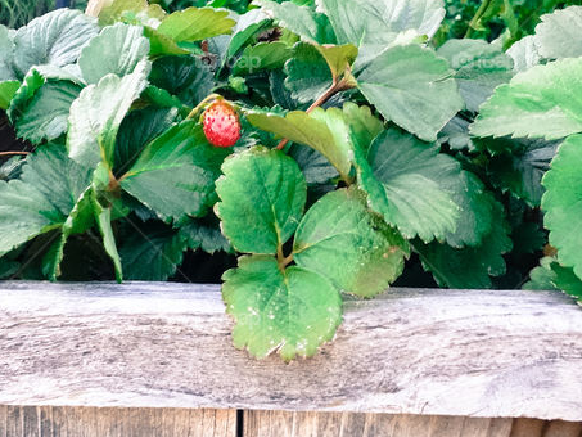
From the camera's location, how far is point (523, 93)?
64 centimetres

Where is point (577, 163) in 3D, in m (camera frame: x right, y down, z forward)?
(0.18, -0.03, 0.60)

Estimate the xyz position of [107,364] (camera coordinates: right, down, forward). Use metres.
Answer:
(-0.12, 0.09, 0.60)

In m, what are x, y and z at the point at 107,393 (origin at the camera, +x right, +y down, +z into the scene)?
(-0.12, 0.11, 0.61)

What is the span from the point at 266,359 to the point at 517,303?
16 centimetres

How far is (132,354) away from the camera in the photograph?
1.97 feet

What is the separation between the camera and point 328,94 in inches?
26.4

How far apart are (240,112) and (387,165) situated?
107 millimetres

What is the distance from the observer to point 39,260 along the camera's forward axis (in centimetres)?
69

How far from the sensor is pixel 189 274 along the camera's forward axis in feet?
2.43

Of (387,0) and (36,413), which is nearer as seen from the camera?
(36,413)

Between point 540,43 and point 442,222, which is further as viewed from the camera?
point 540,43

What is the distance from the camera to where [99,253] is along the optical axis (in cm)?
70

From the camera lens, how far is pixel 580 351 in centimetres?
62

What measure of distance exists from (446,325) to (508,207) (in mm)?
201

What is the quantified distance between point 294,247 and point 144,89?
0.54 ft

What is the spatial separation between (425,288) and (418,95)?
137 mm

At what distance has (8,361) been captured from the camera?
0.60 meters

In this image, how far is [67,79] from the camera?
69 cm

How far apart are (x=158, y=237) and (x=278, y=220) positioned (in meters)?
0.12

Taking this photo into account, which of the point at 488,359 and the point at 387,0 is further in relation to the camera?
the point at 387,0
